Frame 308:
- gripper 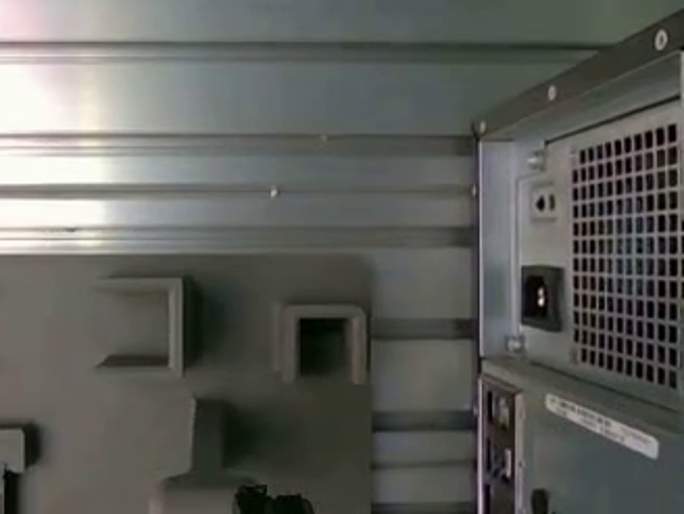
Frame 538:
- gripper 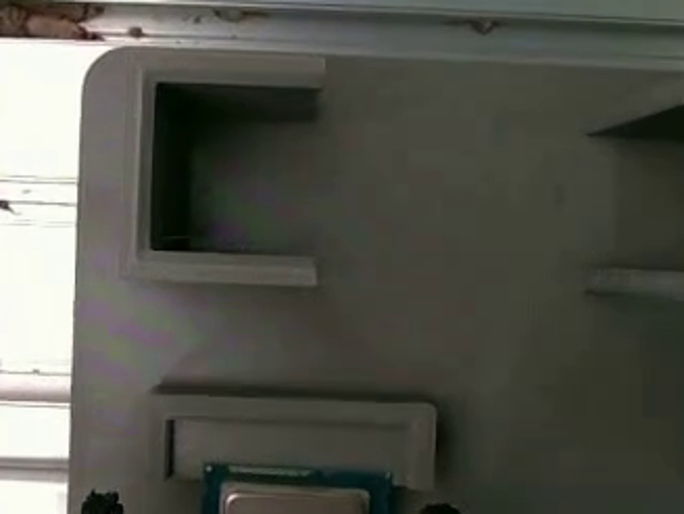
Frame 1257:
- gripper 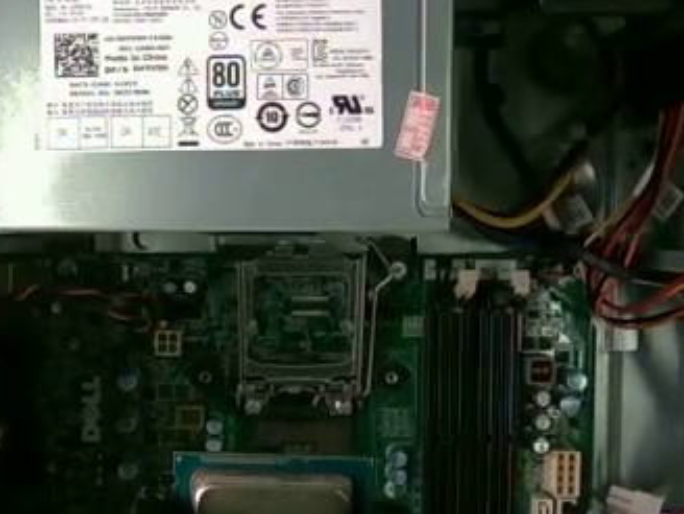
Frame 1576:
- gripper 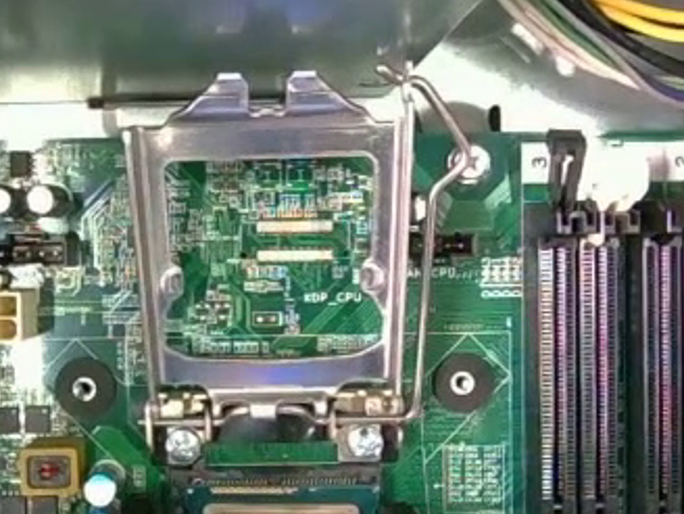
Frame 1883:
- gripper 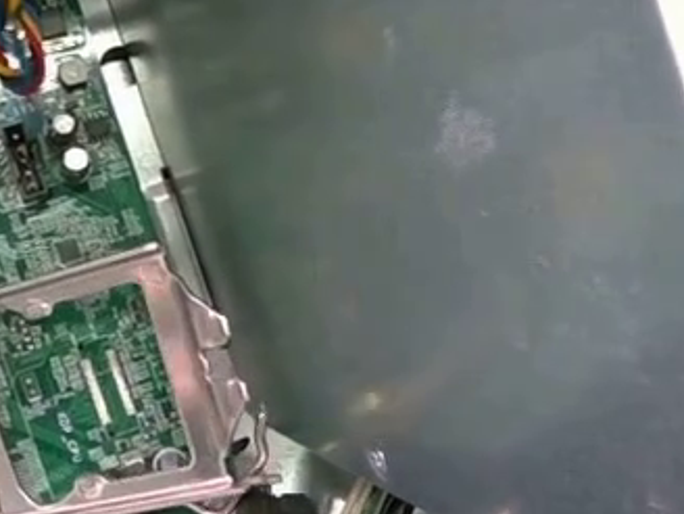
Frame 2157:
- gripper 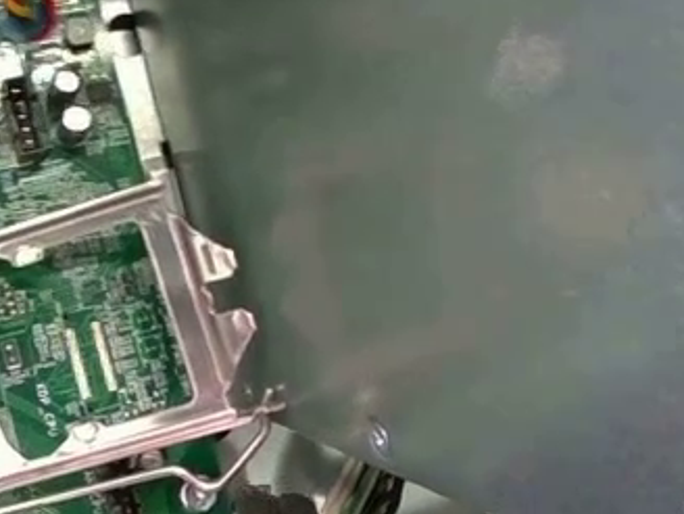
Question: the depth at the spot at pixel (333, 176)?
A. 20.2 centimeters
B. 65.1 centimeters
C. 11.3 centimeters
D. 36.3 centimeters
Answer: C

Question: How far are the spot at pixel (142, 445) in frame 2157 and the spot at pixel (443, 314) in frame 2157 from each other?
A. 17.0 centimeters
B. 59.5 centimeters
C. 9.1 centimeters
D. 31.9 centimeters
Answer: C

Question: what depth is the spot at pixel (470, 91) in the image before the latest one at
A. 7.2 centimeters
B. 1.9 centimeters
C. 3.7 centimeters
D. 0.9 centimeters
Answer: A

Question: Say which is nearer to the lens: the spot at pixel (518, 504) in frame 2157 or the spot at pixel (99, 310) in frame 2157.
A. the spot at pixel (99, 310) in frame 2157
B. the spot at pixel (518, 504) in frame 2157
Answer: B

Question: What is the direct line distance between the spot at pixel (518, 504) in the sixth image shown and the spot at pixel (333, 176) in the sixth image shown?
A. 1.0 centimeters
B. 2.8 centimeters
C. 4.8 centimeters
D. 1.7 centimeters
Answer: C

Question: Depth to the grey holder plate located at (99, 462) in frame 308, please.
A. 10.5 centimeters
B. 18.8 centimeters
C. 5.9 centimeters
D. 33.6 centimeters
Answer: D

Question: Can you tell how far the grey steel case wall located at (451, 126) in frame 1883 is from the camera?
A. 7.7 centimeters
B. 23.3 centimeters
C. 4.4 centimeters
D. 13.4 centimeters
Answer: A

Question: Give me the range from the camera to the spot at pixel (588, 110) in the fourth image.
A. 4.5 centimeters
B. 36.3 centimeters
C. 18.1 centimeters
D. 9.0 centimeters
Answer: C

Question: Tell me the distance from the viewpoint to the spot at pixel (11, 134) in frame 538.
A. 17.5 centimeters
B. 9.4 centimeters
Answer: A

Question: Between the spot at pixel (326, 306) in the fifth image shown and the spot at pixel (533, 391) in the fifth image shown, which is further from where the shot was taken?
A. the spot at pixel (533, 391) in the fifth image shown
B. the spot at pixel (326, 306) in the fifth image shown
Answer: B

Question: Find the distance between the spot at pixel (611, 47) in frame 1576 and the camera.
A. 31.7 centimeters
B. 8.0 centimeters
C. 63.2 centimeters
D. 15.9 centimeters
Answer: D

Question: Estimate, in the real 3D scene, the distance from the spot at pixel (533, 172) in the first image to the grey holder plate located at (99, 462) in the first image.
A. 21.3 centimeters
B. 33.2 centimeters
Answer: A

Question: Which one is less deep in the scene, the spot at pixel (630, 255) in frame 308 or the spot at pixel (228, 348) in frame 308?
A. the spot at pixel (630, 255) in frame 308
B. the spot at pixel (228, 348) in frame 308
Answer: A

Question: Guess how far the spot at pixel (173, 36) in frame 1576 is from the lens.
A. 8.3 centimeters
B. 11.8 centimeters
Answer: B

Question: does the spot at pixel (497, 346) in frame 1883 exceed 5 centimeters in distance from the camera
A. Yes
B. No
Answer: A

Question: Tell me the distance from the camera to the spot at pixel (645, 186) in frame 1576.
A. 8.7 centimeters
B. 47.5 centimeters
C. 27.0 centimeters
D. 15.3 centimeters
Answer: D

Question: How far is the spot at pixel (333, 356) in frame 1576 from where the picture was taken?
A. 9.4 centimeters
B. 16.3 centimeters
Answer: B

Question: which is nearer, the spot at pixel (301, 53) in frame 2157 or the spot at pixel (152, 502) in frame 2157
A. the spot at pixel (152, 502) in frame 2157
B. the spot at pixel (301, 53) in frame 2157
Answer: B

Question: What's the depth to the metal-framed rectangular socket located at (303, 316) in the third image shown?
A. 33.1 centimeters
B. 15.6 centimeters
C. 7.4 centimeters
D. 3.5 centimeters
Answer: A

